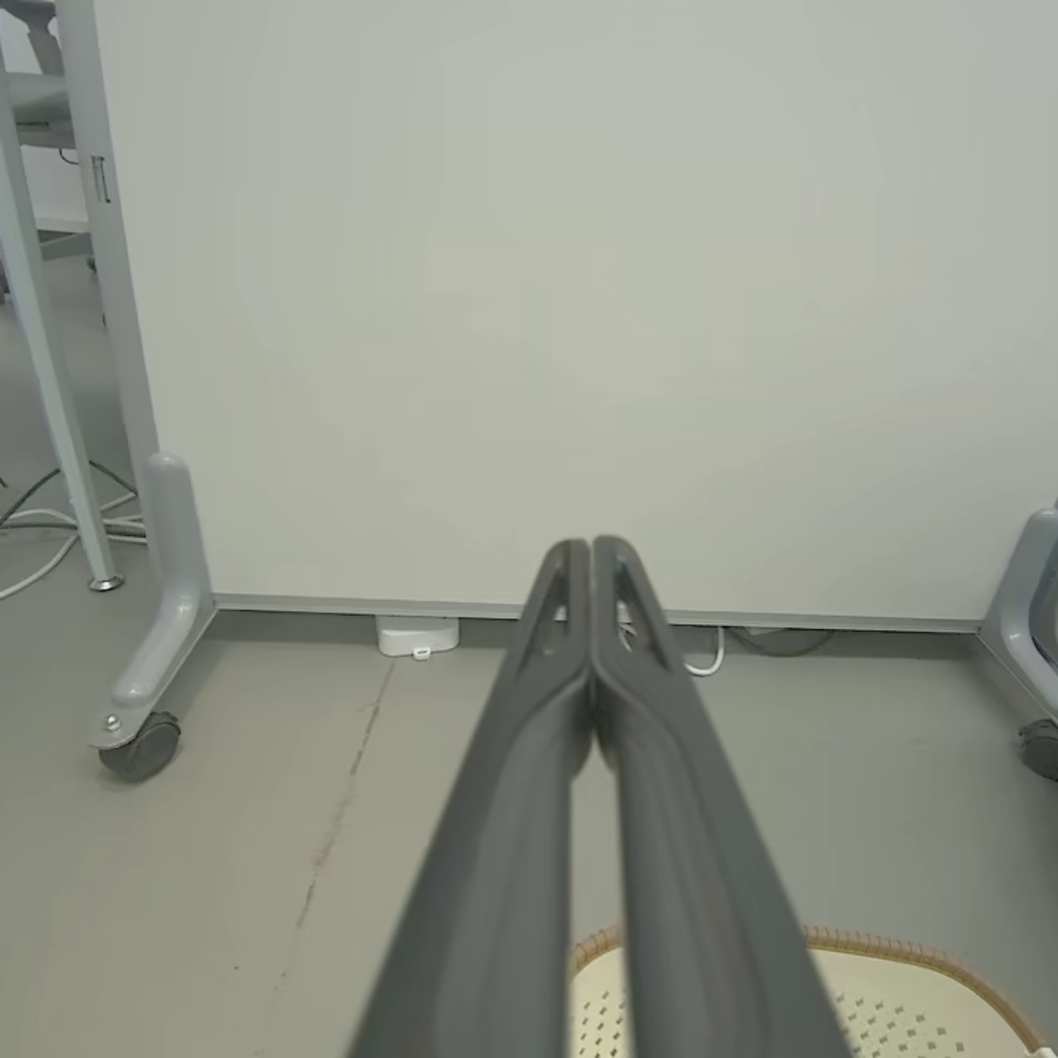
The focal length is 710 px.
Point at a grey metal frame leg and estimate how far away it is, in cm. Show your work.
Position in the image: (187, 604)
Opposite edges: (140, 727), (191, 484)
Span in the image = sqrt((191 - 140)^2 + (727 - 484)^2) = 248 px
Real span ≈ 23.9 cm
Depth = focal length * real span / span in the image = 710 * 23.9 / 248 = 68.4 cm
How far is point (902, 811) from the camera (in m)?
0.716
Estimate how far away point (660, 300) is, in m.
0.669
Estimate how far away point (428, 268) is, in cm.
63.7
